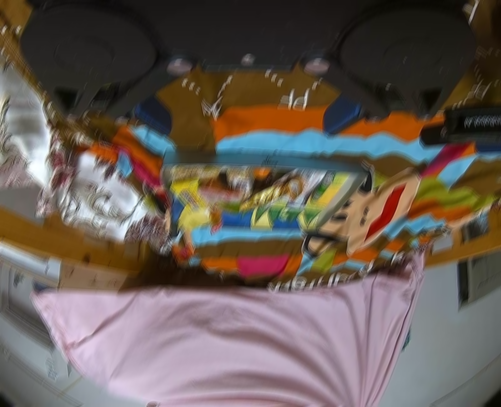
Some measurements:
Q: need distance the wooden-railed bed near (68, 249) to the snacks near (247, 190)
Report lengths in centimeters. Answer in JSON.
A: {"result_cm": 39.7}
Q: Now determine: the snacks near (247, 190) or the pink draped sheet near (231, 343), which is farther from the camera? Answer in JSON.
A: {"result": "pink draped sheet"}
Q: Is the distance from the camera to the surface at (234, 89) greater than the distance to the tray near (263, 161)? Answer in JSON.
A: {"result": false}
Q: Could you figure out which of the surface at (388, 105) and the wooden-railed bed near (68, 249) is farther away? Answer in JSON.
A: {"result": "wooden-railed bed near (68, 249)"}
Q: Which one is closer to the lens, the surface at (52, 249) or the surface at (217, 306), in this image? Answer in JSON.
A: {"result": "surface at (52, 249)"}
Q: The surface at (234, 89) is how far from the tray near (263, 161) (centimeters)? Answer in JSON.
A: {"result_cm": 14.3}
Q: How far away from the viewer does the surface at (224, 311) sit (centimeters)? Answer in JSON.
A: {"result_cm": 68.6}
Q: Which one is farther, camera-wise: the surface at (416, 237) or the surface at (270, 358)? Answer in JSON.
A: {"result": "surface at (270, 358)"}
